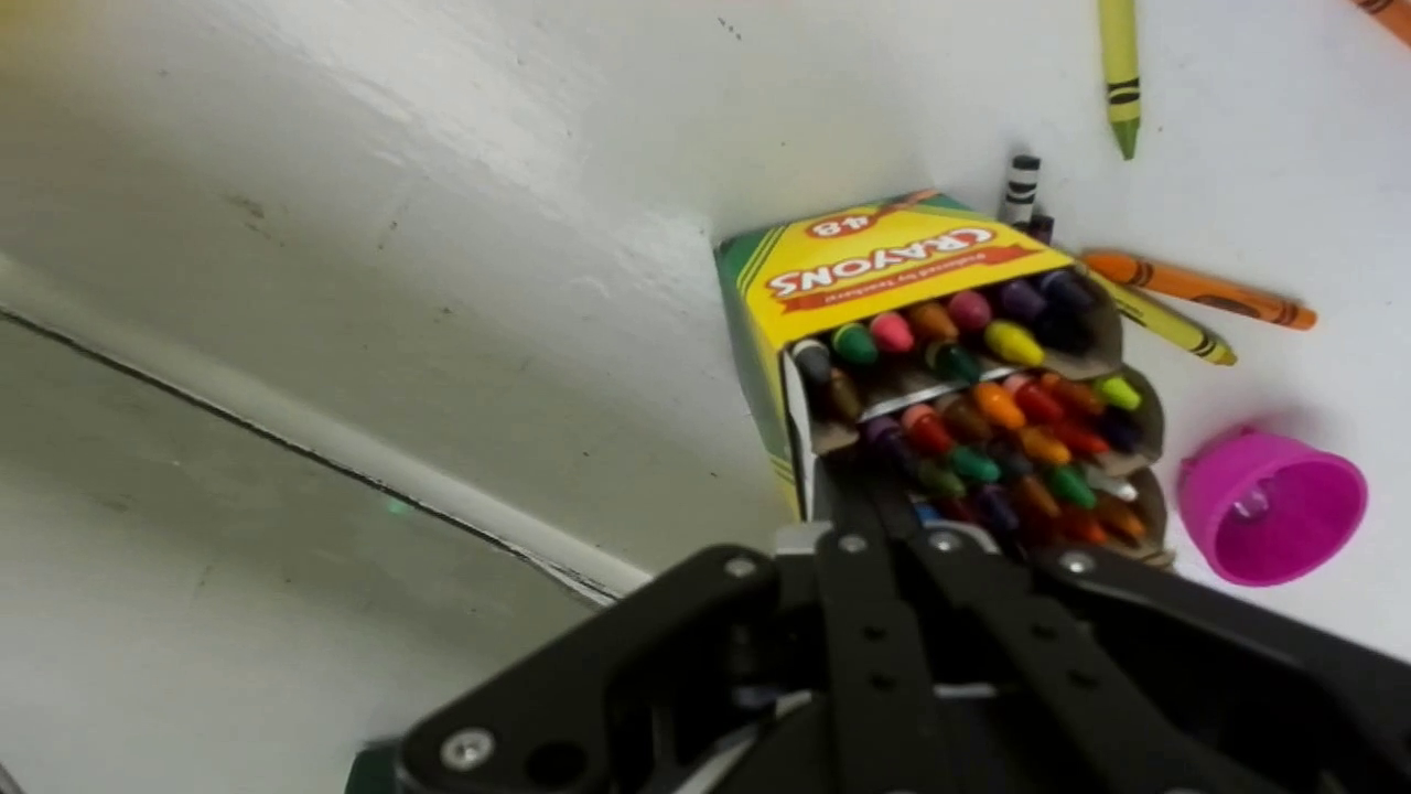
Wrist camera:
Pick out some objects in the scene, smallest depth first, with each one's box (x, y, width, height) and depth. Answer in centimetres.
- green crayon: [917, 460, 50, 38], 15.3 cm
- green crayon: [1046, 465, 51, 44], 15.4 cm
- green crayon: [946, 446, 55, 37], 15.5 cm
- orange crayon: [1014, 426, 59, 39], 15.7 cm
- orange crayon: [971, 382, 55, 48], 15.8 cm
- green crayon: [924, 341, 58, 44], 16.3 cm
- green crayon: [830, 322, 50, 43], 16.5 cm
- orange crayon: [905, 300, 54, 42], 16.7 cm
- yellow crayon box: [717, 191, 405, 328], 20.0 cm
- yellow crayon: [1098, 0, 43, 160], 23.6 cm
- orange crayon: [1081, 251, 236, 79], 26.9 cm
- yellow crayon: [1085, 270, 152, 96], 27.8 cm
- pink plastic cup: [1177, 429, 190, 158], 31.5 cm

